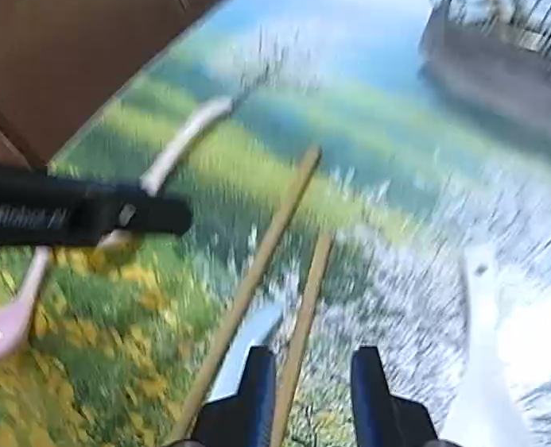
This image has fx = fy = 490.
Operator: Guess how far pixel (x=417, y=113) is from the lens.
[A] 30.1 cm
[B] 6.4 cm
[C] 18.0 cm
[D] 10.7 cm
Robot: [A]
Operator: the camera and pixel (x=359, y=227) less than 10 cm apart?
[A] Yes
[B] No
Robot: [B]
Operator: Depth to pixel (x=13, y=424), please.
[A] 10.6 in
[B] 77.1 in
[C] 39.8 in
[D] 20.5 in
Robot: [A]
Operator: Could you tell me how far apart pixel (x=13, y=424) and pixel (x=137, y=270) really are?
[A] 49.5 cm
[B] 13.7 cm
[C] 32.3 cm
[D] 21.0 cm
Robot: [B]
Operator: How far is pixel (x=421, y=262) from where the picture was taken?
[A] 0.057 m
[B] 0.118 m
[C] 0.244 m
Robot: [C]
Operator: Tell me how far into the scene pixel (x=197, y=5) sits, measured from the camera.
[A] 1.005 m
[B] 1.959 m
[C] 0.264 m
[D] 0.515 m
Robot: [D]
